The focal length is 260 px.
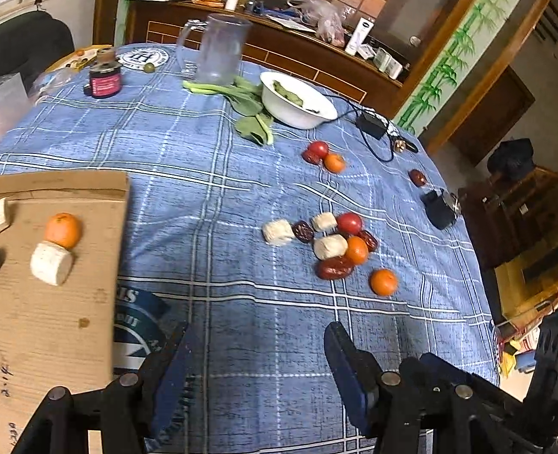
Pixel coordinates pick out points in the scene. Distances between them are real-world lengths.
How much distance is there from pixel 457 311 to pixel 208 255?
370 millimetres

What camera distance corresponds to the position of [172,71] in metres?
0.447

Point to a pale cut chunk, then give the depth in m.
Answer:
(52,264), 0.152 m

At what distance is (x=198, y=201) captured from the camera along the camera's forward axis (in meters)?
0.282

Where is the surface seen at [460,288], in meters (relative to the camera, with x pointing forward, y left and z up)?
(0.381, -0.327, -0.098)

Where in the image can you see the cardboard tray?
(26,333)

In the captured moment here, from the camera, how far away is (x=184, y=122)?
0.356 m

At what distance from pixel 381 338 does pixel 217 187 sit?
10.28 inches

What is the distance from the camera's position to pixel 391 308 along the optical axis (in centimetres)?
29.7

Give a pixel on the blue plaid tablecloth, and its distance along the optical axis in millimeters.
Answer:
(219, 192), 302 millimeters

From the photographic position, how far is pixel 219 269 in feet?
0.806

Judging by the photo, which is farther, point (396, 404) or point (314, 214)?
point (314, 214)

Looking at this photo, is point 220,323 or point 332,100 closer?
point 220,323

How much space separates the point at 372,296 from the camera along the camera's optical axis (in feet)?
0.977

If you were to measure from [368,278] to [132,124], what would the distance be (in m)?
0.388

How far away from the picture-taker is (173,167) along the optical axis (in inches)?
11.60

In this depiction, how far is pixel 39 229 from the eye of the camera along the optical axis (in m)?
0.187

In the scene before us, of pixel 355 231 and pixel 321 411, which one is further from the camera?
pixel 355 231

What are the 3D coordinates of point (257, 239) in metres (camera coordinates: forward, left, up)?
(0.283, 0.023, -0.014)

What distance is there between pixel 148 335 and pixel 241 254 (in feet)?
0.398
